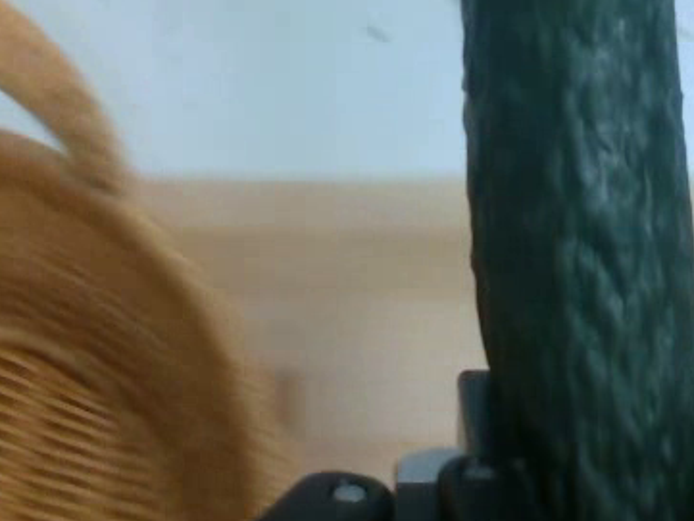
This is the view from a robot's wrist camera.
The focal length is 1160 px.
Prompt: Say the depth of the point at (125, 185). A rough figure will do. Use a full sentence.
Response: The depth of the point at (125, 185) is 34 centimeters.

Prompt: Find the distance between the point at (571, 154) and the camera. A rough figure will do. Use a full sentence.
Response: The distance between the lens and the point at (571, 154) is 14 centimeters.

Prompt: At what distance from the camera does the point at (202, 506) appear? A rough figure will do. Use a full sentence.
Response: The distance between the camera and the point at (202, 506) comes out to 36 centimeters.

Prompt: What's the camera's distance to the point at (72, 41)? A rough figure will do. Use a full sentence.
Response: The point at (72, 41) appears at a camera distance of 44 centimeters.

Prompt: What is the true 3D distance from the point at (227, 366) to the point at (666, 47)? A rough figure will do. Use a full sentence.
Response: Measured point to point, the point at (227, 366) and the point at (666, 47) are 21 centimeters apart.

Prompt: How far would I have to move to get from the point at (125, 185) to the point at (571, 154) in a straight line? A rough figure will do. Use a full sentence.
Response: The estimated distance from the point at (571, 154) to the point at (125, 185) is 22 centimeters.

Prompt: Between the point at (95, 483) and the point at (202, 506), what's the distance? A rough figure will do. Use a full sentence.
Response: Between the point at (95, 483) and the point at (202, 506), the distance is 3 centimeters.

